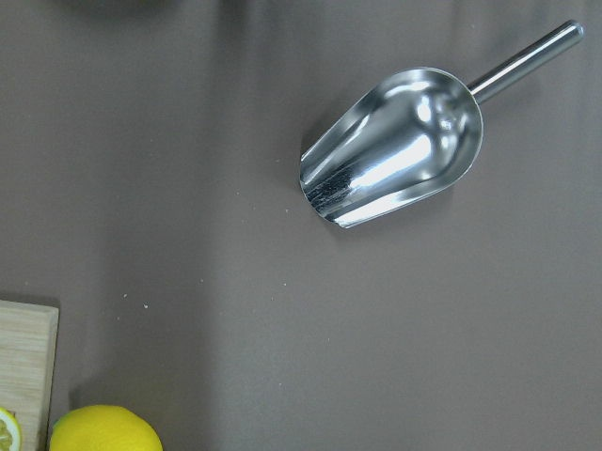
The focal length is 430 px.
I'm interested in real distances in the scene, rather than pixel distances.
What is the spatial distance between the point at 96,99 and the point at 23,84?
5.9 cm

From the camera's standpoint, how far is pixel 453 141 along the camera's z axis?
1.132 feet

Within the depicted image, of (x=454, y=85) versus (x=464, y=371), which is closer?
(x=454, y=85)

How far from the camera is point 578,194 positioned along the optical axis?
39.1 centimetres

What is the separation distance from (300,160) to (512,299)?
22.7cm

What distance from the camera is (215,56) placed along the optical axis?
36.5 cm

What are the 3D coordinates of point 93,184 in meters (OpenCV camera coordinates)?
(-0.174, -0.033, 0.363)

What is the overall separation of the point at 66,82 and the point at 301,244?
0.237 metres

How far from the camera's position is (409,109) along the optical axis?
34.3cm

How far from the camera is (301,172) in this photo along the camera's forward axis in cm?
37.0

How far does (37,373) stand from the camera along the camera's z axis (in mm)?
353

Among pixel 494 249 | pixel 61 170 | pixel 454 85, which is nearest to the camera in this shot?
pixel 454 85

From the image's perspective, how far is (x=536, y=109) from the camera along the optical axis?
15.17 inches

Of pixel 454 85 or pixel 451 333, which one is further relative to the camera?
pixel 451 333

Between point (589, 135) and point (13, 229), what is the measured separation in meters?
0.505

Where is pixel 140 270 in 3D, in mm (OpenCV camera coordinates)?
(-137, 39, 369)

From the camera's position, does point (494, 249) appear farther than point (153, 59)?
Yes

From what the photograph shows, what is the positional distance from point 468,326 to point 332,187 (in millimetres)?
177

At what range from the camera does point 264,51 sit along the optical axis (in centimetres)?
36.8

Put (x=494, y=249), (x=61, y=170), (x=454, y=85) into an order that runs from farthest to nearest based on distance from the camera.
(x=494, y=249) → (x=61, y=170) → (x=454, y=85)

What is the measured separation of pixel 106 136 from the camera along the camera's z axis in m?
0.362

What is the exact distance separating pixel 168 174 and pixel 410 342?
257mm

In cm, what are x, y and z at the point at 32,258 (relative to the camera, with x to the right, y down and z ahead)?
(-22.5, 2.9, 36.2)
